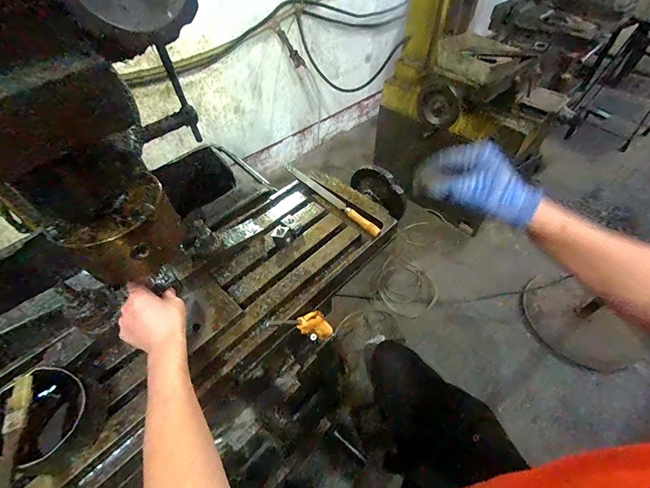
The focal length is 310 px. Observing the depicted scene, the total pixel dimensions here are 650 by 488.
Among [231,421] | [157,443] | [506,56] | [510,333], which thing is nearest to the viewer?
[157,443]

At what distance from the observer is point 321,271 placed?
56.7cm

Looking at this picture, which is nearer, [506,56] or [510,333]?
[506,56]

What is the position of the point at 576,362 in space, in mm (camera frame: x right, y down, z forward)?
(1009, 476, 1263)

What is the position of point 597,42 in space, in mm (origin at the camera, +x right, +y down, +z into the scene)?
(923, -680, 1064)

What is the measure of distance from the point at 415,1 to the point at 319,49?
661mm

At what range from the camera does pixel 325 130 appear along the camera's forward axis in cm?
223.6

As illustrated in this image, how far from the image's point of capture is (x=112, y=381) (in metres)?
0.44

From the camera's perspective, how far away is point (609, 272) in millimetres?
342

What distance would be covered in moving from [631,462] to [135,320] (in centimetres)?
49.6

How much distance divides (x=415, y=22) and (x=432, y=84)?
522 millimetres

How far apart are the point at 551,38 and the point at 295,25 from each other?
3.742ft

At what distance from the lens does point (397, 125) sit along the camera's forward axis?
1.80m

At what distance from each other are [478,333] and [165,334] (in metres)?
1.38

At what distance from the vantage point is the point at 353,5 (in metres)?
1.84

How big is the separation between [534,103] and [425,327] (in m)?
1.07

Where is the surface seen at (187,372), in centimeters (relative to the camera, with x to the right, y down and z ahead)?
(-15.8, 14.7, 35.9)

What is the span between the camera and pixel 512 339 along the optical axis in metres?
1.35

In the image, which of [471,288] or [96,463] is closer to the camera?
[96,463]

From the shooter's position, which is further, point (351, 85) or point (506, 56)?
point (351, 85)

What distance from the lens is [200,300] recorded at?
493 mm

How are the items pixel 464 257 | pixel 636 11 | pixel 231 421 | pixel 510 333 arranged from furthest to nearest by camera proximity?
1. pixel 636 11
2. pixel 464 257
3. pixel 510 333
4. pixel 231 421

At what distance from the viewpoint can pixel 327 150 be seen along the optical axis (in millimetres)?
2308
